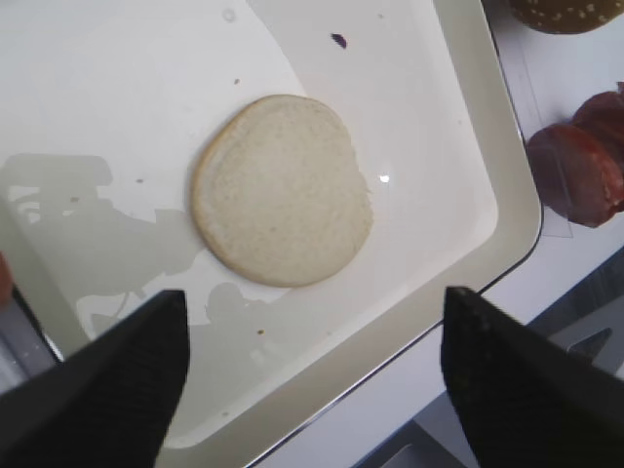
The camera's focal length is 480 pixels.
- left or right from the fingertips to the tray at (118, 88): left
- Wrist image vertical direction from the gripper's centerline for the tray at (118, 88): up
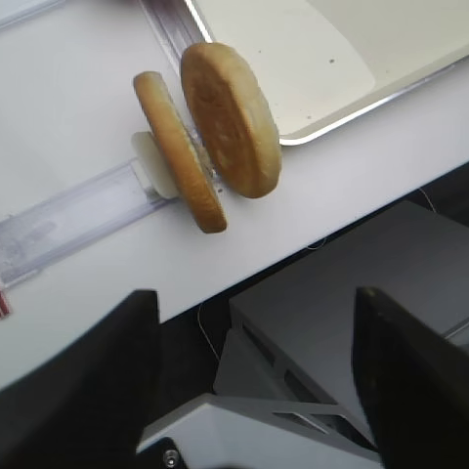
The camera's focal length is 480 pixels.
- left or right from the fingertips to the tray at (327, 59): right
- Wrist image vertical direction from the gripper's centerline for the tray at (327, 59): up
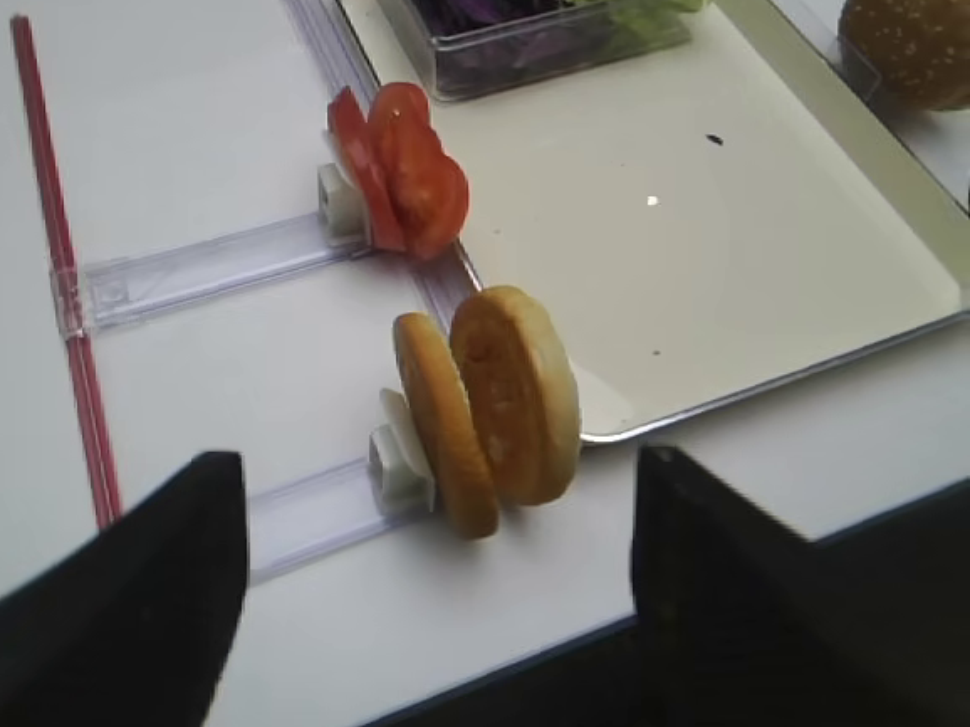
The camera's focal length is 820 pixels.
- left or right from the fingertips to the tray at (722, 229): right
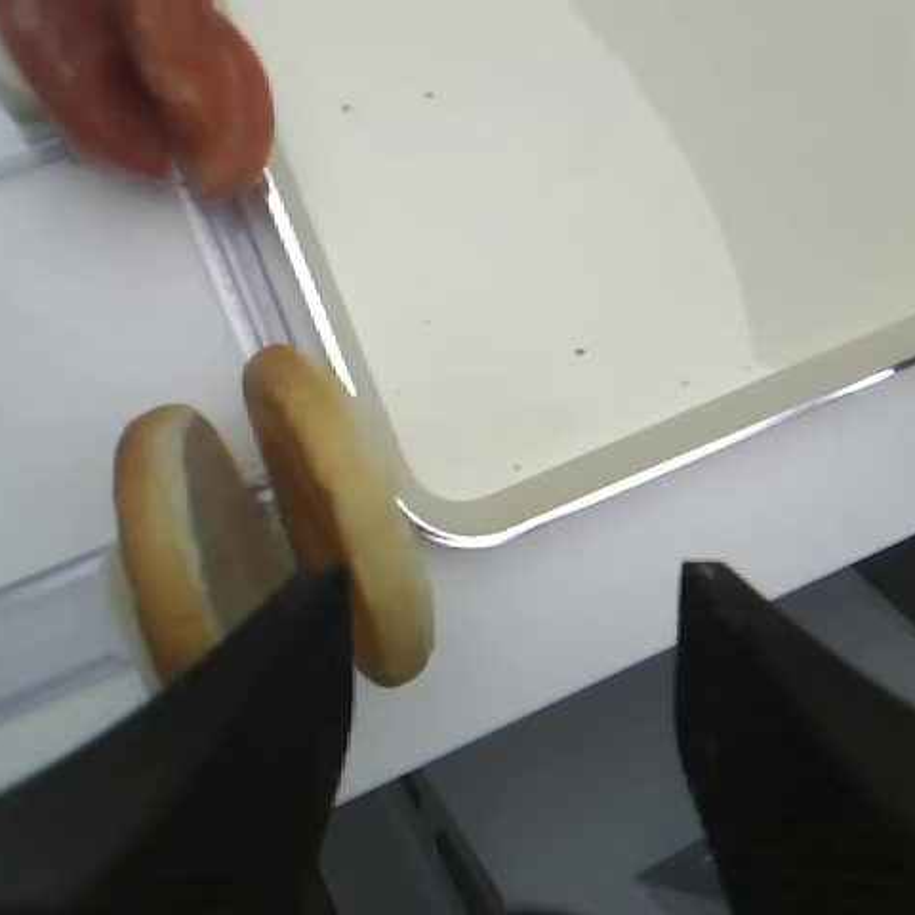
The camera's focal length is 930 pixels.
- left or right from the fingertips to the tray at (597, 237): right
